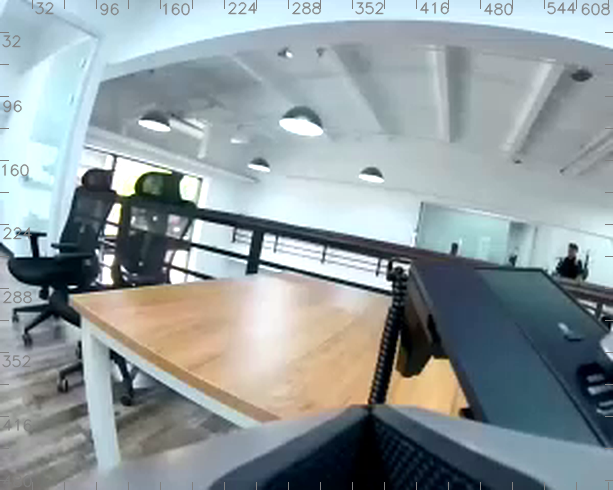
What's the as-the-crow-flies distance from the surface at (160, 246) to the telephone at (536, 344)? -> 1.80 meters
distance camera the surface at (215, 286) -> 1.00 meters
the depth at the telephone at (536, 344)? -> 0.14 meters
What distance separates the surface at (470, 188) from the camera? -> 5.23 meters
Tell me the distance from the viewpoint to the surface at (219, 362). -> 0.51 meters
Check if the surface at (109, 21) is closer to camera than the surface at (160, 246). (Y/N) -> N
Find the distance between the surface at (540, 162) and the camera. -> 4.74 meters
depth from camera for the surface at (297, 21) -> 1.55 meters
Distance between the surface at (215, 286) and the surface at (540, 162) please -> 6.24 meters
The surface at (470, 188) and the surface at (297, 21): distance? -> 4.85 meters
